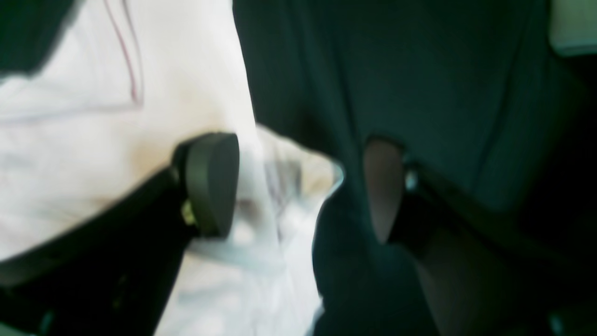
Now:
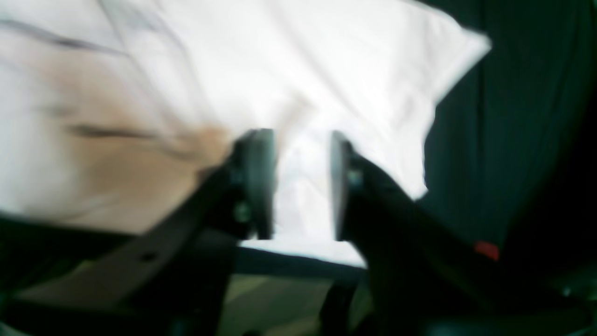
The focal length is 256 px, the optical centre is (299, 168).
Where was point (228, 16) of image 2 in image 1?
[84, 172]
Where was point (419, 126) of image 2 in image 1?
[307, 240]
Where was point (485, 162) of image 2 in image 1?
[394, 264]
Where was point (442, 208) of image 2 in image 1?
[350, 311]
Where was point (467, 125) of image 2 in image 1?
[365, 231]
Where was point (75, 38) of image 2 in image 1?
out of view
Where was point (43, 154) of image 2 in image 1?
out of view
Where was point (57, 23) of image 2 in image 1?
out of view
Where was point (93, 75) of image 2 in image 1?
out of view
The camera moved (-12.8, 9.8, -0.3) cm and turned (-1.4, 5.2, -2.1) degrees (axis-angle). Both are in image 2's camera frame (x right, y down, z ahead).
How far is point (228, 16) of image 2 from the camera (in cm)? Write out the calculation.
In image 1: (84, 172)
Lens distortion: small
Without the rotation = (84, 172) rotated by (1.4, -5.2, 2.1) degrees = (41, 157)
Disparity in x = 41 - 228 = -187 px
Pixels from centre = 41 - 299 = -258 px
Depth = (focal length * move right - pixels from centre * move ahead) / disparity = (256 * (-12.8) - (-258) * (-0.3)) / (-187) = (-3276.8 - 77.4) / (-187) = -3354.2 / (-187) = 17.9 cm
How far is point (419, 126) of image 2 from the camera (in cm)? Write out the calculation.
In image 1: (307, 240)
Lens distortion: small
Without the rotation = (307, 240) rotated by (1.4, -5.2, 2.1) degrees = (281, 233)
Disparity in x = 281 - 419 = -138 px
Pixels from centre = 281 - 299 = -18 px
Depth = (focal length * move right - pixels from centre * move ahead) / disparity = (256 * (-12.8) - (-18) * (-0.3)) / (-138) = (-3276.8 - 5.4) / (-138) = -3282.2 / (-138) = 23.8 cm
